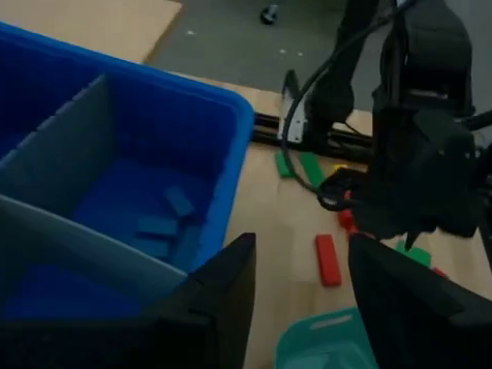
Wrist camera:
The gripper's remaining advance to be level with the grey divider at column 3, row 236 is 0.25 metres.
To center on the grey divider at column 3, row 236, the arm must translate left.
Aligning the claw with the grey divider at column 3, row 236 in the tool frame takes 0.33 metres left and 0.13 metres down.
